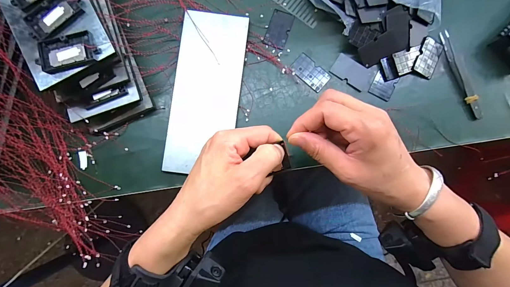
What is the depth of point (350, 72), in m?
0.32
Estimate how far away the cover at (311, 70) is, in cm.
31.9
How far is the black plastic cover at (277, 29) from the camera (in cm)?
32.4
